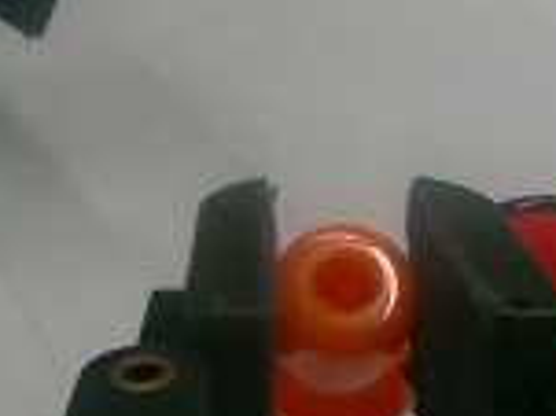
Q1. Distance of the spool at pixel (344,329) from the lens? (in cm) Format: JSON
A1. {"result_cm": 9.3}

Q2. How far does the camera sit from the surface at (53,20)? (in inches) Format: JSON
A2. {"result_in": 16.2}

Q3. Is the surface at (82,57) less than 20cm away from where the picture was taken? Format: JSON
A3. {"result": false}

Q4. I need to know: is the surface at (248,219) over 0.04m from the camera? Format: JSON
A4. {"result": true}

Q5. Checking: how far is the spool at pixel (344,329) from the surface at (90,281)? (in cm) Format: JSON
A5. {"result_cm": 18.5}

